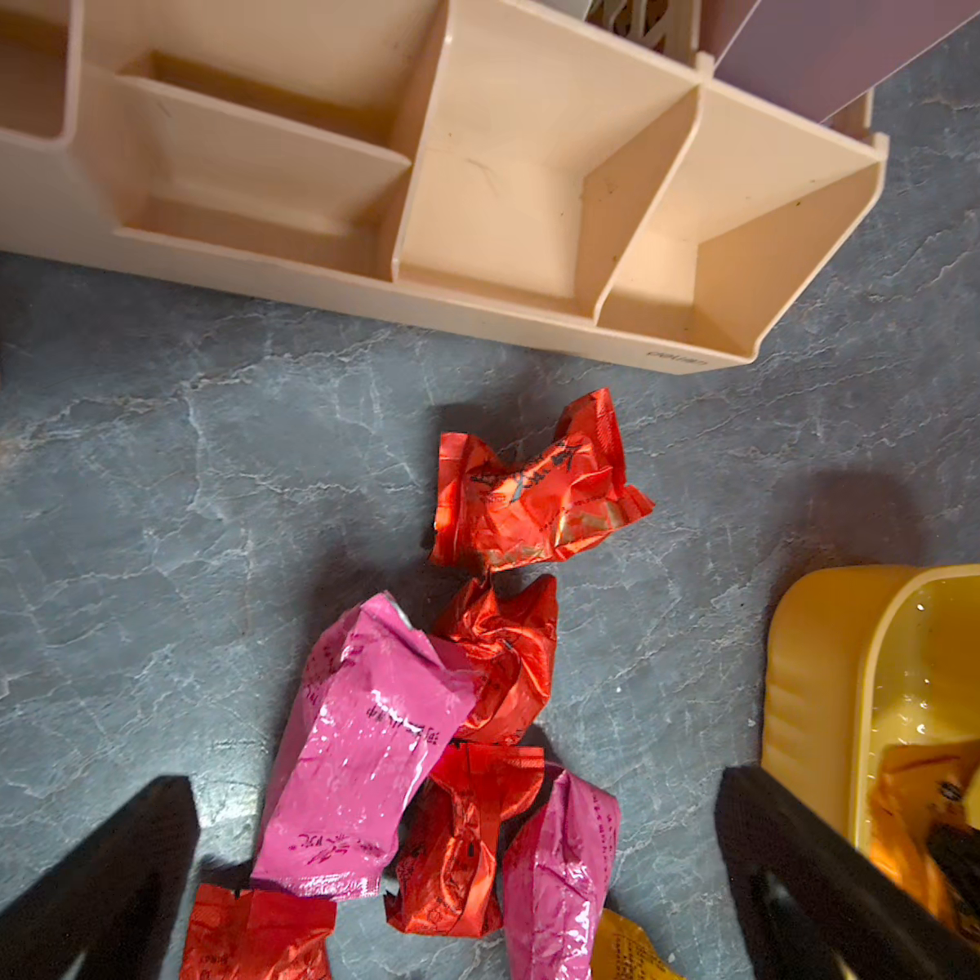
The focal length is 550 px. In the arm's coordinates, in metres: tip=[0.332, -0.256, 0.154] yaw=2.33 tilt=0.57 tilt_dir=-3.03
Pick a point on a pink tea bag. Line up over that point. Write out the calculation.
Pink tea bag: pixel (379, 712)
Spot straight below the gripper: (357, 640)
Offset right in the image ≈ 0.006 m
Offset up in the image ≈ -0.022 m
Image right, in the arm's axes = (cos(yaw), sin(yaw)) = (cos(2.33), sin(2.33)) = (-0.688, 0.725)
Image up, in the arm's axes = (-sin(yaw), cos(yaw)) = (-0.725, -0.688)
Move = offset right × image right + offset up × image up = 0.006 × (-0.688, 0.725) + (-0.022) × (-0.725, -0.688) = (0.012, 0.019) m
Goal = tip + move = (0.332, -0.256) + (0.012, 0.019) = (0.344, -0.237) m
Length of the move = √(0.012² + 0.019²) = 0.022 m
Lined up already (within 0.02 m)? 0.022 ≥ 0.02, so no
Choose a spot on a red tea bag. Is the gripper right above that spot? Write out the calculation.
Red tea bag: pixel (537, 512)
Spot straight below the gripper: (357, 640)
Offset right in the image ≈ 0.074 m
Offset up in the image ≈ 0.037 m
Image right, in the arm's axes = (cos(yaw), sin(yaw)) = (cos(2.33), sin(2.33)) = (-0.688, 0.725)
Image up, in the arm's axes = (-sin(yaw), cos(yaw)) = (-0.725, -0.688)
Move = offset right × image right + offset up × image up = 0.074 × (-0.688, 0.725) + 0.037 × (-0.725, -0.688) = (-0.078, 0.028) m
Goal = tip + move = (0.332, -0.256) + (-0.078, 0.028) = (0.254, -0.228) m
Length of the move = √((-0.078)² + 0.028²) = 0.083 m
Lined up (within 0.02 m)? 0.083 ≥ 0.02, so no
